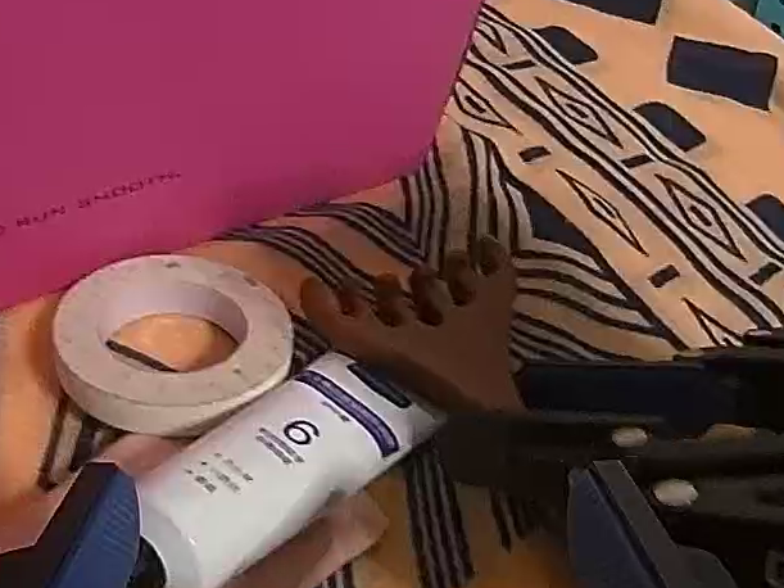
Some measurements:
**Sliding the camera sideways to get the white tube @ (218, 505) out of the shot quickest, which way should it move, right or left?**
Right

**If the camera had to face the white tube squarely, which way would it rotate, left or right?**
Left

